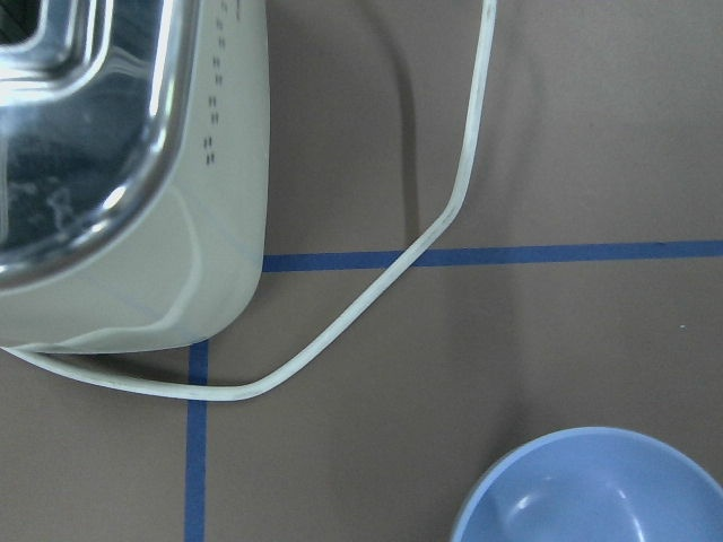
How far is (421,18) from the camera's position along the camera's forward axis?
1.099 ft

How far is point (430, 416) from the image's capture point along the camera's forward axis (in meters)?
0.281

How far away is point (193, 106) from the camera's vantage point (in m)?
0.134

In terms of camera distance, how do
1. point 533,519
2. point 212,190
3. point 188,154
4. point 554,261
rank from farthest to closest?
1. point 554,261
2. point 533,519
3. point 212,190
4. point 188,154

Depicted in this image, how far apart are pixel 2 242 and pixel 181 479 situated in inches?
7.75

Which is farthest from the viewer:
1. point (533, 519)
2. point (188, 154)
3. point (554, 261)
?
point (554, 261)

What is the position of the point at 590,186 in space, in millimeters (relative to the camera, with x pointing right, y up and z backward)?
(137, 52, -313)

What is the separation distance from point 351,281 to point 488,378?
92 millimetres

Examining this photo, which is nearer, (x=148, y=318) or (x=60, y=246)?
(x=60, y=246)

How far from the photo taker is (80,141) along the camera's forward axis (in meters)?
0.115

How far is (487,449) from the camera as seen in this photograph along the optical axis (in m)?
0.278

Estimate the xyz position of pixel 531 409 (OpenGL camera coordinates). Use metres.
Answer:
(0.092, -0.074, -0.283)

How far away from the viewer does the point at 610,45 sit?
33.6 centimetres

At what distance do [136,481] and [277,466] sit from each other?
7.2 centimetres

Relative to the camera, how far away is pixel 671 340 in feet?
0.965

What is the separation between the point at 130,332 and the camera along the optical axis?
7.41 inches

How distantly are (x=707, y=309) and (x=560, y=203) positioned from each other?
4.02 inches

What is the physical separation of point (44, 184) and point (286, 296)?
18.5 cm

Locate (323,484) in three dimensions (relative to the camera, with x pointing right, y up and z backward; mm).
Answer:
(-20, -110, -271)

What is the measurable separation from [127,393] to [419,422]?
0.156 m

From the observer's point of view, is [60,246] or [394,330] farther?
[394,330]

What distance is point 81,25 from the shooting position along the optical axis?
0.122 m

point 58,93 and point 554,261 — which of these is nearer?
point 58,93
